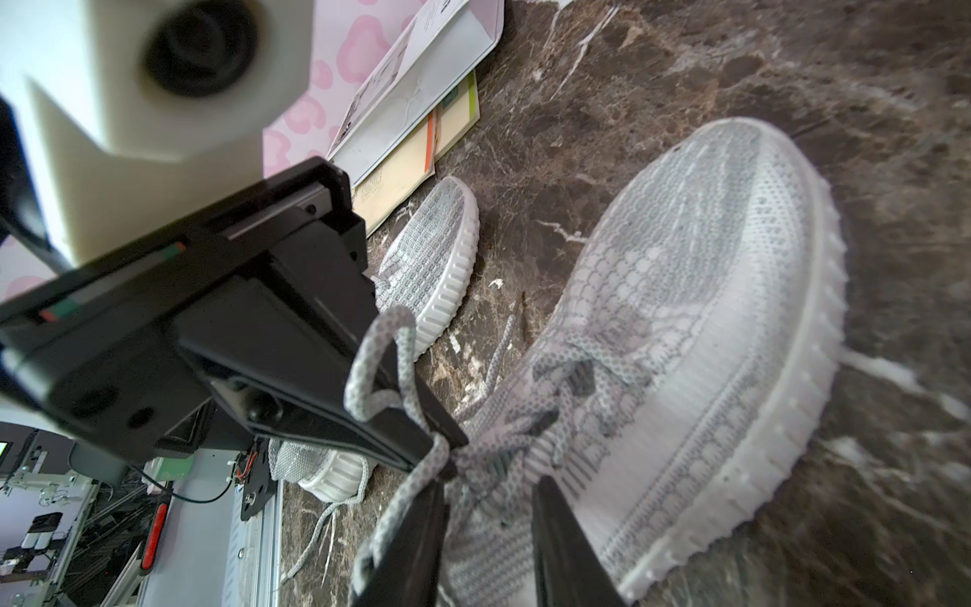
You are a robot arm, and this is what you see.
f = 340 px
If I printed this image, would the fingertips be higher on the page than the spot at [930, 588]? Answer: yes
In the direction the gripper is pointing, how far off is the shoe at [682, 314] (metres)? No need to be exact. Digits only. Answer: 0.04
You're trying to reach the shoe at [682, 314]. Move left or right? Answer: right
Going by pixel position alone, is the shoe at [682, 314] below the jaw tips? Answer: no
